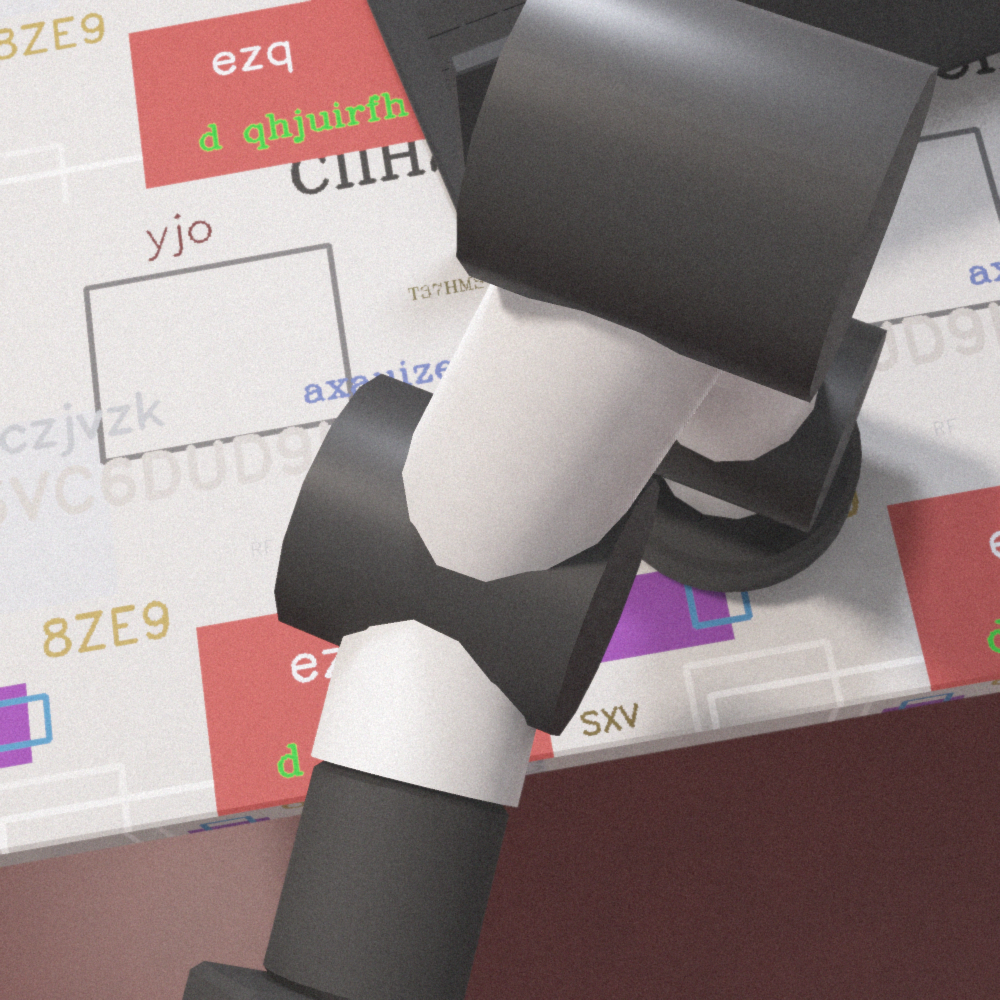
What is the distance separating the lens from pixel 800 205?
0.420 m

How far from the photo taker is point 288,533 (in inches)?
21.84

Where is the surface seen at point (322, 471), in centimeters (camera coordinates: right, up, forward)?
(-5.1, 0.8, 55.3)

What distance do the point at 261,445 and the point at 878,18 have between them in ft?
1.052

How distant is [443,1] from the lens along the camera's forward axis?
912 mm

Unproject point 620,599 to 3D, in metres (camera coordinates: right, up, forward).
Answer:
(0.037, -0.031, 0.599)

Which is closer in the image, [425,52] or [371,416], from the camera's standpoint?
[371,416]

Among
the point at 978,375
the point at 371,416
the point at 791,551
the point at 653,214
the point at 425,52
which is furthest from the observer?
the point at 425,52

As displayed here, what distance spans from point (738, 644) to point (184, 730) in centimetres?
23.7

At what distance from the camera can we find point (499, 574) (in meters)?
0.540

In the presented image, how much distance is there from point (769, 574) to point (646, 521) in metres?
0.223

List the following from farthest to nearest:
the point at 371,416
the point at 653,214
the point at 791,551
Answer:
the point at 791,551 → the point at 371,416 → the point at 653,214

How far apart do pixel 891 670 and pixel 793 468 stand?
5.45 inches

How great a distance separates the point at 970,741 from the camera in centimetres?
153.5

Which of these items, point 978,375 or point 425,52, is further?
point 425,52

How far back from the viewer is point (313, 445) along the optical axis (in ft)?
2.810

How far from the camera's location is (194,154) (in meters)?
0.909

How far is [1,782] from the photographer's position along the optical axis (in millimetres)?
816

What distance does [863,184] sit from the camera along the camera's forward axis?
416 mm

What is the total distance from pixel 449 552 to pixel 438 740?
54 mm

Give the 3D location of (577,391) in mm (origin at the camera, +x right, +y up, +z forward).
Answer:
(19, 27, 482)

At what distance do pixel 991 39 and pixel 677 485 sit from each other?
266mm
